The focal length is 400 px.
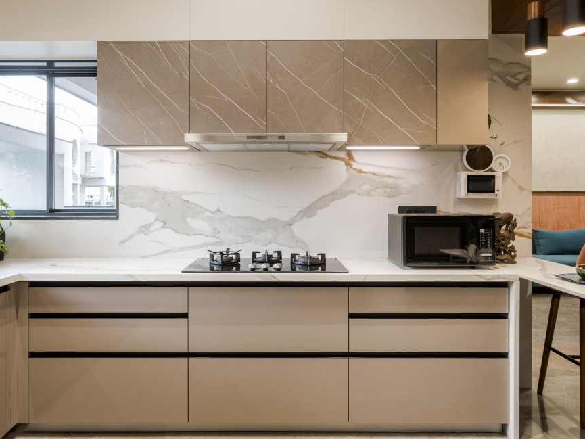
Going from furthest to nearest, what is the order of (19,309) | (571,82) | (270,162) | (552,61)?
(571,82) > (552,61) > (270,162) > (19,309)

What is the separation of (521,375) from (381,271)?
147 cm

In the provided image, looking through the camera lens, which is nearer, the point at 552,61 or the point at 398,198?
the point at 398,198

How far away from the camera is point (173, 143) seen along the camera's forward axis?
2502 millimetres

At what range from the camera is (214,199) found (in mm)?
2883

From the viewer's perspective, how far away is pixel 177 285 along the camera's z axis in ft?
7.33

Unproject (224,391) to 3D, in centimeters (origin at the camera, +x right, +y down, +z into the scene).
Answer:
(-38, 96, 227)

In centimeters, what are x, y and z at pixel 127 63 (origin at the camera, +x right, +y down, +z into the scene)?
(-105, -99, 246)

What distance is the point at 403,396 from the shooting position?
7.56ft

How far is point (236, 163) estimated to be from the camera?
2.87 m

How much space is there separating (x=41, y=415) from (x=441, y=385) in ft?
7.33

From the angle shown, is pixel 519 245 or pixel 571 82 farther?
pixel 571 82

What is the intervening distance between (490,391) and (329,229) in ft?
4.44

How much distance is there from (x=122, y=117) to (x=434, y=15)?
82.2 inches

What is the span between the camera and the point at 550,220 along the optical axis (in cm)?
635

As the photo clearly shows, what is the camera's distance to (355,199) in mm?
2911

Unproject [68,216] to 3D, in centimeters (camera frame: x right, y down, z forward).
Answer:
(-162, -2, 285)

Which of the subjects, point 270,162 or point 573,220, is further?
point 573,220

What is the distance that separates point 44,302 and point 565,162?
23.4ft

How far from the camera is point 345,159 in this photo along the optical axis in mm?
2887

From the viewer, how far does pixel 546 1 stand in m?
2.47

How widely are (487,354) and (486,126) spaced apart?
139 centimetres

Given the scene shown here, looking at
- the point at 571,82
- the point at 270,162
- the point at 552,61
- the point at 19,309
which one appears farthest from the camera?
the point at 571,82
